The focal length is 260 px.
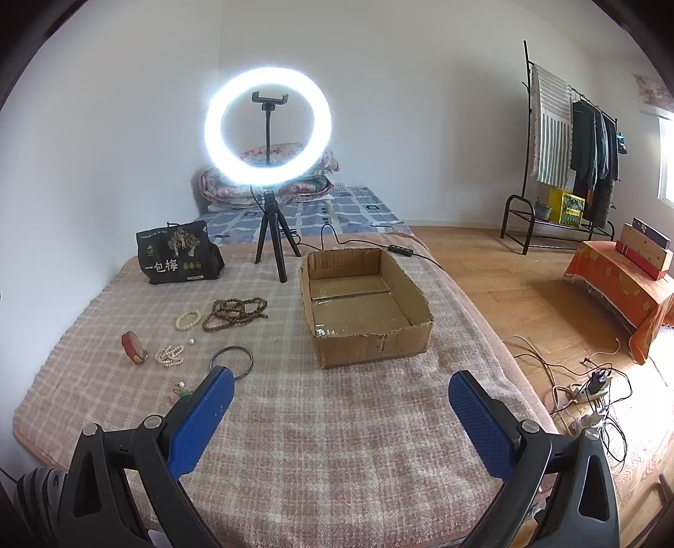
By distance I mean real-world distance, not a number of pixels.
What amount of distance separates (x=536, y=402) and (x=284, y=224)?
2.041 ft

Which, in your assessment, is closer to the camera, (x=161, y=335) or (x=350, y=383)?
(x=350, y=383)

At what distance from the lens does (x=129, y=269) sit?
2.145 feet

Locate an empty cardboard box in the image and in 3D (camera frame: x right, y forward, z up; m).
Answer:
(367, 304), at (0.052, 0.473, -0.020)

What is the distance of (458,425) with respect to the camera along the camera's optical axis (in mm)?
260

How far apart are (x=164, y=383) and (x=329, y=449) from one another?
0.27 meters

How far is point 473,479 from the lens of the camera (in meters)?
0.20

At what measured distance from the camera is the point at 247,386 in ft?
1.06

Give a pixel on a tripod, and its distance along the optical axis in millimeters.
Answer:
(272, 205), 547 millimeters

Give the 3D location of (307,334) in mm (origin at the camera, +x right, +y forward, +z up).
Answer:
(-50, 414, -67)

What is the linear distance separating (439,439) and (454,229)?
195.9 centimetres

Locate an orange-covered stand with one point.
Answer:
(624, 287)

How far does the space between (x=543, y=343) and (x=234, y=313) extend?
107.8 cm

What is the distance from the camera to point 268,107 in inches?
15.77

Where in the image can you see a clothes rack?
(526,133)

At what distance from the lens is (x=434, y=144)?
159.3 centimetres

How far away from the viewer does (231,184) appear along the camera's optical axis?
120.5 centimetres

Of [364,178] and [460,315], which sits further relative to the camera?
[364,178]

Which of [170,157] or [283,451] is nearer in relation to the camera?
[283,451]

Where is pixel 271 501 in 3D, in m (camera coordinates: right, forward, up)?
(-0.067, 0.191, -0.208)

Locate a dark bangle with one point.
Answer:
(232, 361)

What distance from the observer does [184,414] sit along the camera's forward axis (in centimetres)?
6.8
